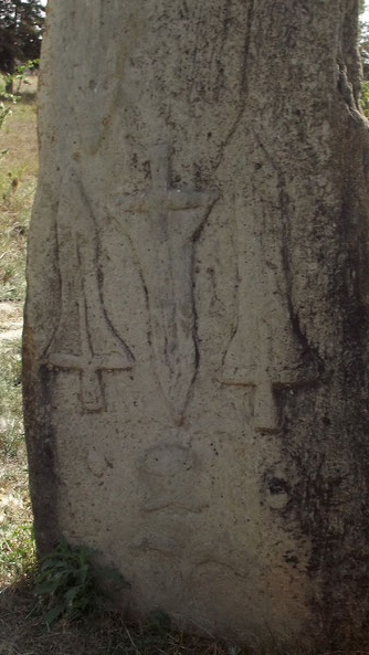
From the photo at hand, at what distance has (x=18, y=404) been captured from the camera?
15.3ft

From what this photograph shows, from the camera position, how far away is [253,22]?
8.42ft

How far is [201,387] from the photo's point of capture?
274cm

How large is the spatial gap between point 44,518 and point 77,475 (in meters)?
0.20

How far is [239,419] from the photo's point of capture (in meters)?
2.69

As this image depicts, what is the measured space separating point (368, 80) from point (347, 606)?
15.6m

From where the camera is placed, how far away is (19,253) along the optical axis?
7930 millimetres

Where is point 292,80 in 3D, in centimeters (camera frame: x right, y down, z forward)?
(27, -63, 255)

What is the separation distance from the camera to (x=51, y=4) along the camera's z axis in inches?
112

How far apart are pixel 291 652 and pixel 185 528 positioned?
0.43 metres

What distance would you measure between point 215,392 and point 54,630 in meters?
0.84

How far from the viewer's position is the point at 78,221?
283 cm

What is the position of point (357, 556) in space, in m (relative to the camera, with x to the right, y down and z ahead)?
(0.44, 0.59, 2.60)

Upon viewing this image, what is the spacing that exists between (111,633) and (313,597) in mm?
619

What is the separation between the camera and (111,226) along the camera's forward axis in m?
2.80

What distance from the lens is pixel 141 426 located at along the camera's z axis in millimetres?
2841

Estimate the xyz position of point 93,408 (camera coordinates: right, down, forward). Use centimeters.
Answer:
(-26, 23, 290)

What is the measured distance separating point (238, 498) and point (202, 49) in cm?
119
